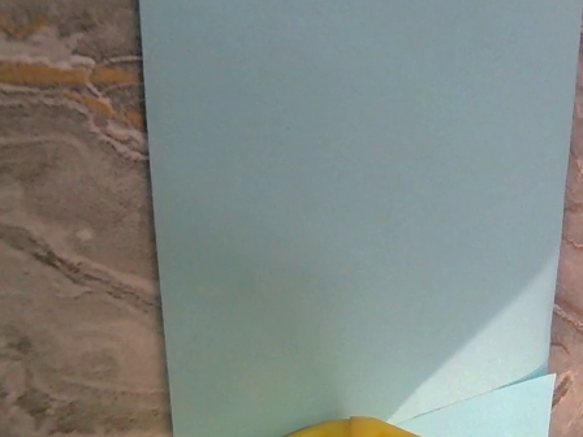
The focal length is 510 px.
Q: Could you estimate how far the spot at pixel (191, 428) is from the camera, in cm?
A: 7.5 centimeters
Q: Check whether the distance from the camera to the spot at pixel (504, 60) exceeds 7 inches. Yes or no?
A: no
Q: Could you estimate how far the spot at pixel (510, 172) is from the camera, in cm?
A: 11.7 centimeters
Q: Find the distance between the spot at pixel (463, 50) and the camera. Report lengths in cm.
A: 10.4 centimeters
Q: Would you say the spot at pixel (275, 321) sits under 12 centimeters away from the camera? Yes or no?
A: yes
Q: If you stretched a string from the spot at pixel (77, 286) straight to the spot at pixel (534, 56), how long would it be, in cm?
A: 11.2 centimeters
